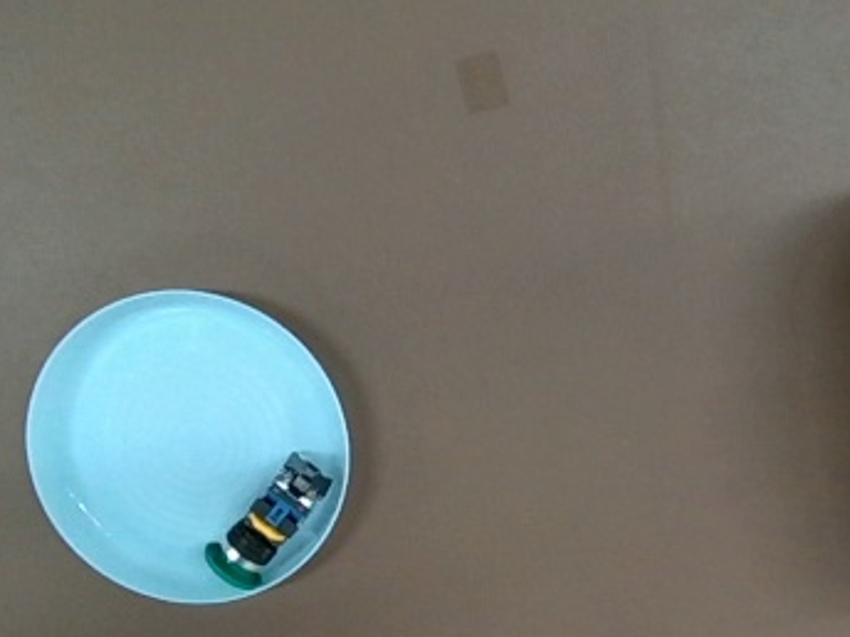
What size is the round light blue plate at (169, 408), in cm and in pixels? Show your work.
Actual size ≈ 18.7 cm
Edges: (28, 448), (347, 448)
Size in pixels = 347 - 28 = 319 px
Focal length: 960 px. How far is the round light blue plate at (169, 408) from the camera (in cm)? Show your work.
Distance from the camera = focal length × actual size / size in pixels = 960 × 18.7 / 319 = 56.3 cm
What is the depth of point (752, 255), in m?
0.55
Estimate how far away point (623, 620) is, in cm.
59.7
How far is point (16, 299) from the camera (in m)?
0.55
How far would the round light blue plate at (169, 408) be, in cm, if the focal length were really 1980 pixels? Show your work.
Distance from the camera = focal length × actual size / size in pixels = 1980 × 18.7 / 319 = 116.1 cm
